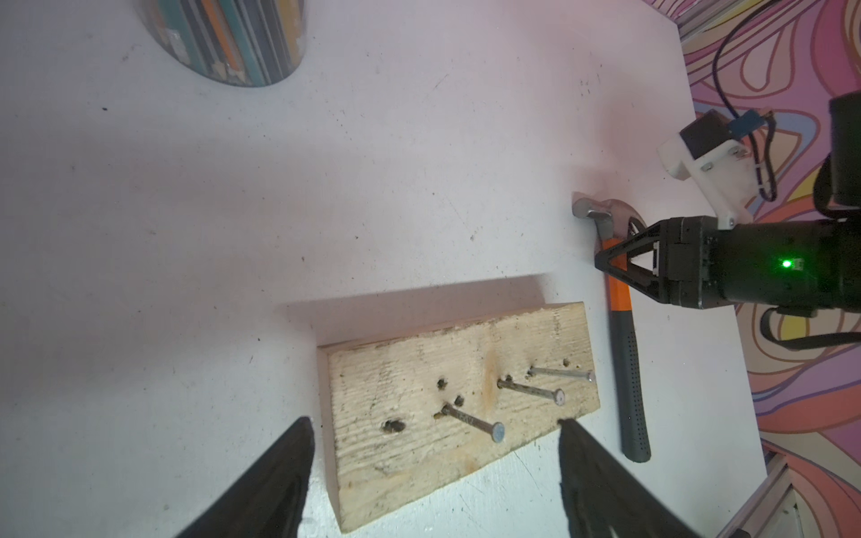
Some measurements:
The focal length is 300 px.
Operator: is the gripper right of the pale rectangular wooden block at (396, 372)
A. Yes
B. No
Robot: A
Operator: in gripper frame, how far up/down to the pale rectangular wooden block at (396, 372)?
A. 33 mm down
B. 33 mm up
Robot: A
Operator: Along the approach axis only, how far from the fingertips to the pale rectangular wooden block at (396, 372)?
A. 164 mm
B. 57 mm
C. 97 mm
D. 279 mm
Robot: B
